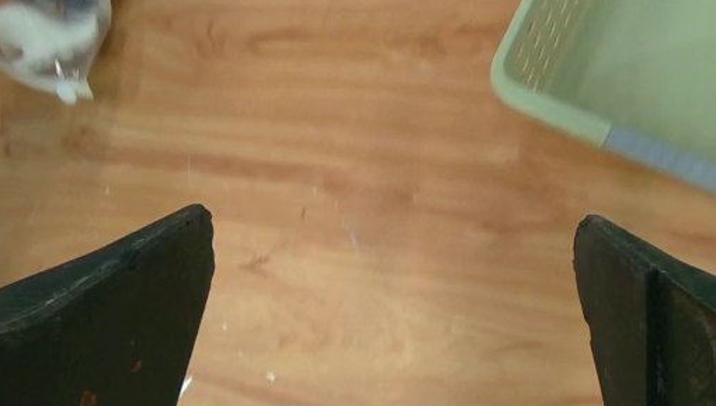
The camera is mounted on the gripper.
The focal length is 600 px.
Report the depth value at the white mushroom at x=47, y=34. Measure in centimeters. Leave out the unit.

47.5

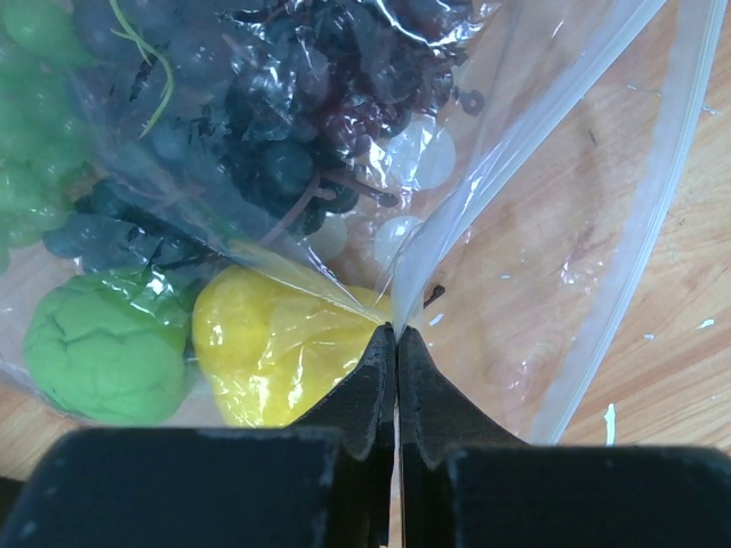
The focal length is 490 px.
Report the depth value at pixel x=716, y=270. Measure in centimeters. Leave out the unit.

20.7

